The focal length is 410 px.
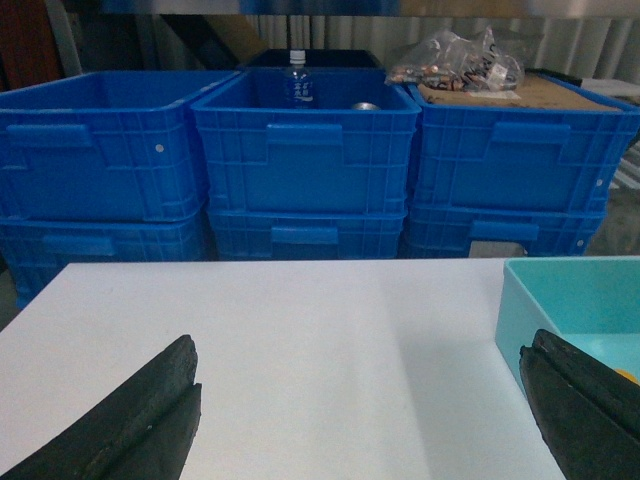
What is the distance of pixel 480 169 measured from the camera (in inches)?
24.38

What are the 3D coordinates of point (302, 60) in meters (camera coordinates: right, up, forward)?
(-0.054, 0.386, 0.815)

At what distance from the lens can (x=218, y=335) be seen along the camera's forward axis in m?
0.466

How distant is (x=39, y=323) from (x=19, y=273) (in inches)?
8.87

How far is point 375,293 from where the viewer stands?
535mm

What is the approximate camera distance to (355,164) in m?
0.581

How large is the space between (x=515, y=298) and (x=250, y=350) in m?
0.280

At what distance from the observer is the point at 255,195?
611 mm

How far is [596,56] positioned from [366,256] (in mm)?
2028

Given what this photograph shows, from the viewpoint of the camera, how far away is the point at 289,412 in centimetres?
37.5

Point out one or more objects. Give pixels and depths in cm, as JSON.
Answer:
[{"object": "white table", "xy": [299, 349], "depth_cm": 44.7}, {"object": "stacked blue crates", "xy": [305, 160], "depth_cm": 57.7}]

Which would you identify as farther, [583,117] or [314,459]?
[583,117]

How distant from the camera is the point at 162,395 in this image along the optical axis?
8.4cm

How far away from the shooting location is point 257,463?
33.1 cm

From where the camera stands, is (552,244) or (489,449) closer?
(489,449)

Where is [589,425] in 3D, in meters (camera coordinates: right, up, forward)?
(0.052, -0.035, 0.080)

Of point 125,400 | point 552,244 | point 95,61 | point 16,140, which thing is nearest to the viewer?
point 125,400

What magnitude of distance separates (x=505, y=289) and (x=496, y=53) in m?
0.561
